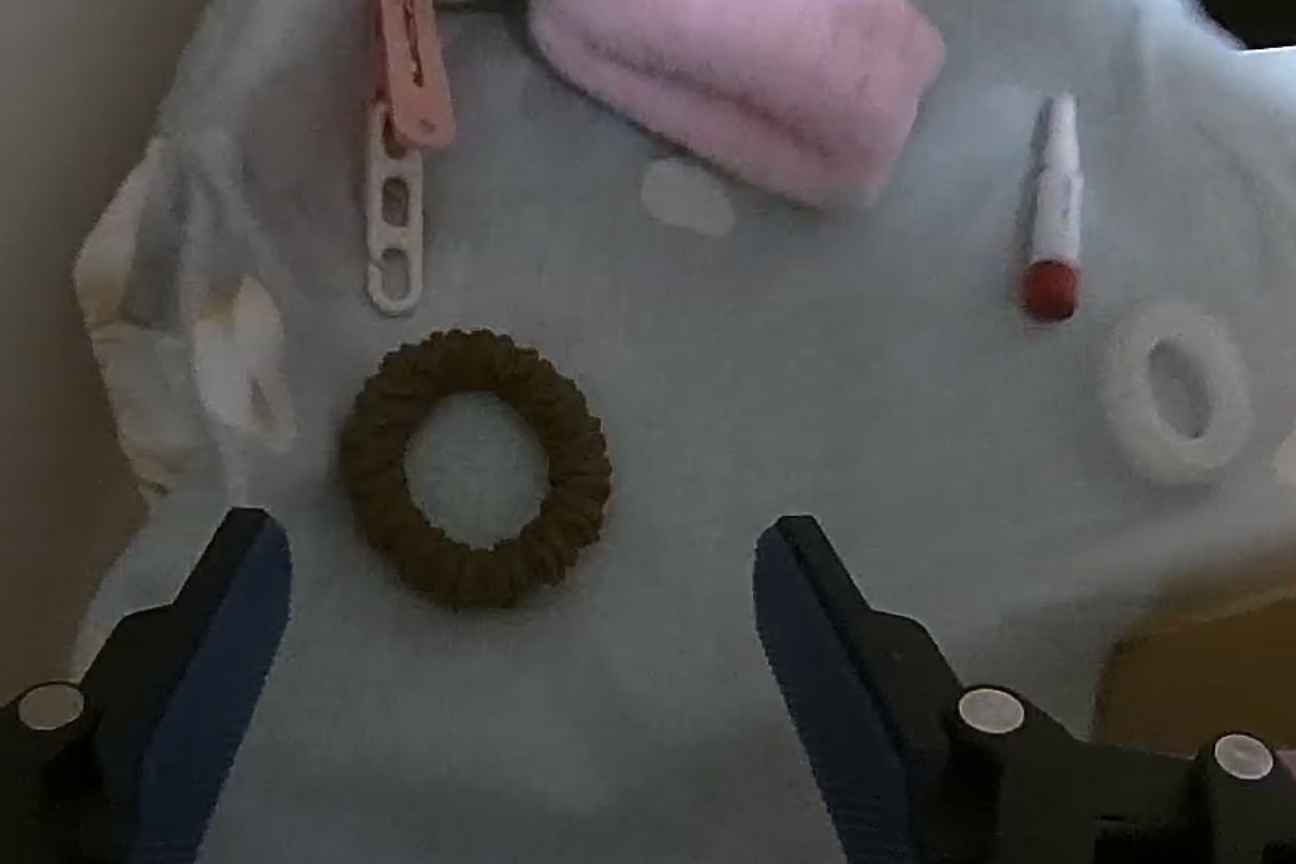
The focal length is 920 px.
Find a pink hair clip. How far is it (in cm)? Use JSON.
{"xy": [410, 51], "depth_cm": 19.7}
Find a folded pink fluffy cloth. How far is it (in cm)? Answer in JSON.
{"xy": [742, 51], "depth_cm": 18.7}
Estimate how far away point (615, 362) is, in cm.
17.9
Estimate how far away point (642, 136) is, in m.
0.202
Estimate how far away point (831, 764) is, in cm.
8.4
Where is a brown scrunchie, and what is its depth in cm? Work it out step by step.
Position in the image: (476, 470)
Edge pixels: (370, 381), (576, 556)
Size in pixels = √((576 − 370)² + (556 − 381)²) = 270 px
Physical size ≈ 4.9 cm
Distance from the camera = focal length × physical size ÷ size in pixels = 920 × 4.9 ÷ 270 = 16.7 cm
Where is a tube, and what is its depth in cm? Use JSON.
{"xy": [1048, 227], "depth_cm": 19.6}
